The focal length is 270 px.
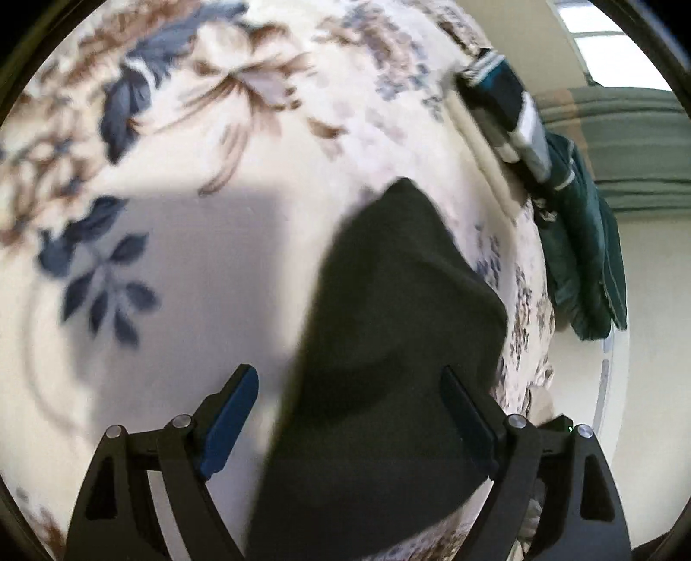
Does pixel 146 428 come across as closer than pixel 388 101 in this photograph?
Yes

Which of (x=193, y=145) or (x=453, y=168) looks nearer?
(x=193, y=145)

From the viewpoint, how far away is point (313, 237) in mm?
146

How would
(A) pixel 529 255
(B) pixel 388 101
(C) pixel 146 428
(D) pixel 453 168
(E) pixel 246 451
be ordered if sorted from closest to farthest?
(C) pixel 146 428, (E) pixel 246 451, (B) pixel 388 101, (D) pixel 453 168, (A) pixel 529 255

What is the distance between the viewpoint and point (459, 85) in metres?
0.256

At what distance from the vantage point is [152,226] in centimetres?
9.0

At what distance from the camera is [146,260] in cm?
8.9

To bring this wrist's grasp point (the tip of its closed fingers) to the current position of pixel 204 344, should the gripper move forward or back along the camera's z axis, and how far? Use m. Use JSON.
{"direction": "back", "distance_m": 0.024}

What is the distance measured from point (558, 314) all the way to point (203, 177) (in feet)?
4.449

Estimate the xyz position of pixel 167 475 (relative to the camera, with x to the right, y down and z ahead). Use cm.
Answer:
(-4.6, 4.6, 4.3)

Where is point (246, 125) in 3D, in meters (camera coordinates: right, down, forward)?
(-0.054, -0.090, 0.115)

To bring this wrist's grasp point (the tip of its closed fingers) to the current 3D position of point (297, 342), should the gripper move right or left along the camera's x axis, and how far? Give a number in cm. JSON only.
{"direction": "left", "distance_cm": 2.6}

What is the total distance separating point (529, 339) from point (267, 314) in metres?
0.675

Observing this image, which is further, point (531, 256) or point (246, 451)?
point (531, 256)

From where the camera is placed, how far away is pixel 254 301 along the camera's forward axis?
0.123m

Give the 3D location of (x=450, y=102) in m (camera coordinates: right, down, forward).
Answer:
(0.143, -0.264, 0.276)

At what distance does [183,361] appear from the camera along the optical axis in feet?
0.325

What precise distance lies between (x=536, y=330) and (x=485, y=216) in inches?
19.48

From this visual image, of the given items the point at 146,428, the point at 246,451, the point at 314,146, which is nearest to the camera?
the point at 146,428

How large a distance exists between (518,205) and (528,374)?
0.477 m

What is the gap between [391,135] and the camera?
7.64 inches

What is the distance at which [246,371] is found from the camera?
99 millimetres

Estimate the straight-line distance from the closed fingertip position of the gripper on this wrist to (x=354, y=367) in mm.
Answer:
13

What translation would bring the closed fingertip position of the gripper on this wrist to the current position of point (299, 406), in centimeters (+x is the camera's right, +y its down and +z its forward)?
(-2.7, 2.9, 0.7)

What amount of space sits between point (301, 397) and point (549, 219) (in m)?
0.477

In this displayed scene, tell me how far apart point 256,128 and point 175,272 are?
0.287 feet

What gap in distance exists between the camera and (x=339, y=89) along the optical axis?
156mm
